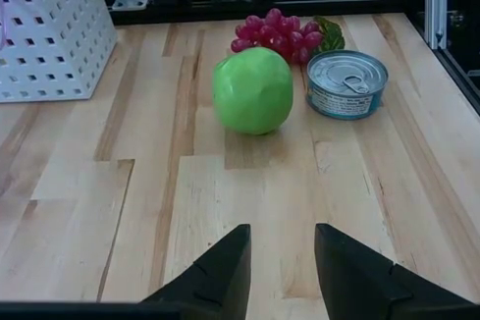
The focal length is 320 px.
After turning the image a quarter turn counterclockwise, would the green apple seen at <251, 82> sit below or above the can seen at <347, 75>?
below
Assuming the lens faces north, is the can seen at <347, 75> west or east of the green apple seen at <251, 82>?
east
